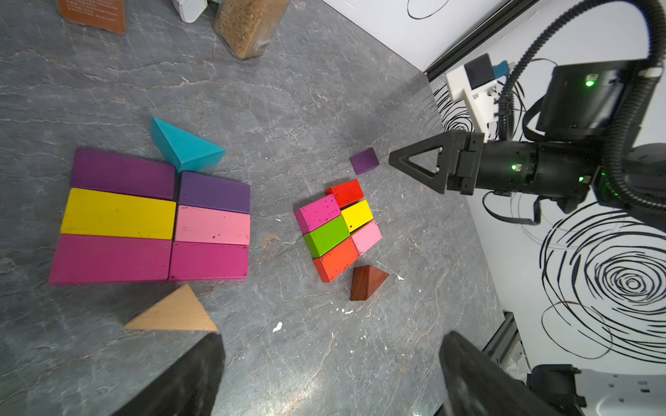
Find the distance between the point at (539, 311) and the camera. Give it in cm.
Depth: 60.5 cm.

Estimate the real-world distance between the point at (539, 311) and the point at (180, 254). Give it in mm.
Just about 812 mm.

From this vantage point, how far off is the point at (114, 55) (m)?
It's about 0.206 m away.

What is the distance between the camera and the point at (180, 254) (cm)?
Somewhere near 18.5 cm.

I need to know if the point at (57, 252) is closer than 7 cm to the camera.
No.

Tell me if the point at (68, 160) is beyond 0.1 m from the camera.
Yes.

